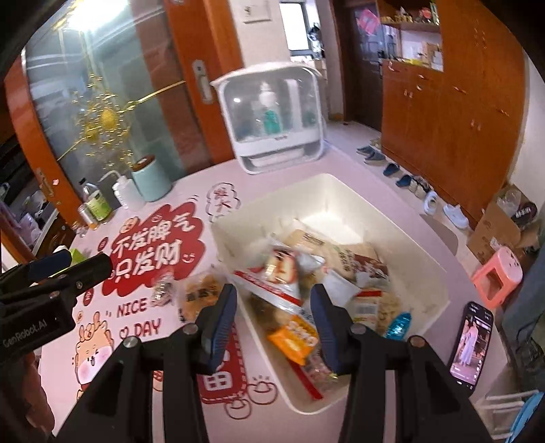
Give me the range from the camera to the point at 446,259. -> About 301 mm.
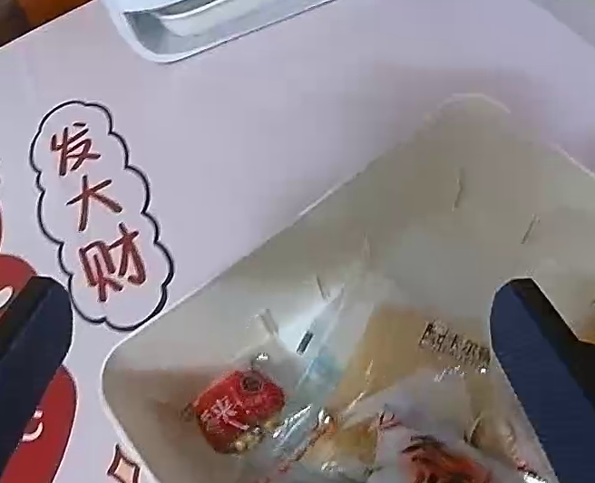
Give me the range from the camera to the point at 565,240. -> About 299 mm.
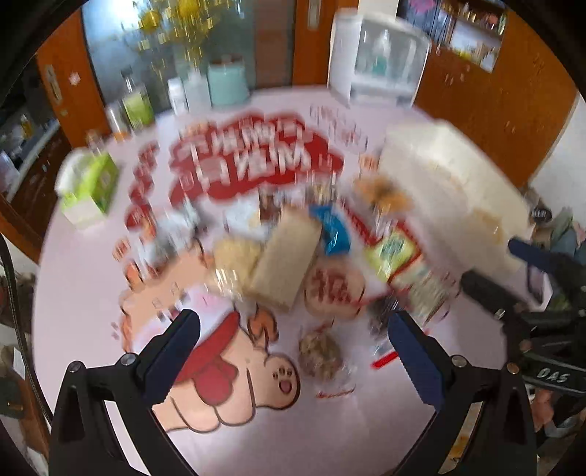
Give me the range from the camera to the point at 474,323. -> About 247 mm.
